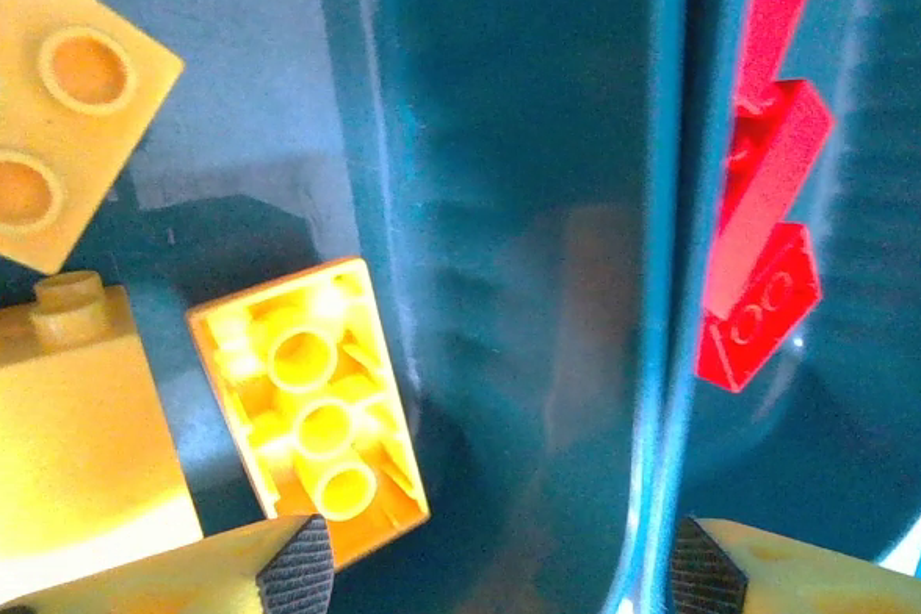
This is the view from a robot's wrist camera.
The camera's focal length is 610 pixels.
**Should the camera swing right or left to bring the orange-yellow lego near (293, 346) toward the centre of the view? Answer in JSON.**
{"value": "left"}

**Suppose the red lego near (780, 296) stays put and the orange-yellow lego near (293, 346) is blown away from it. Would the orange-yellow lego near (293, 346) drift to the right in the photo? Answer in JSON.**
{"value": "no"}

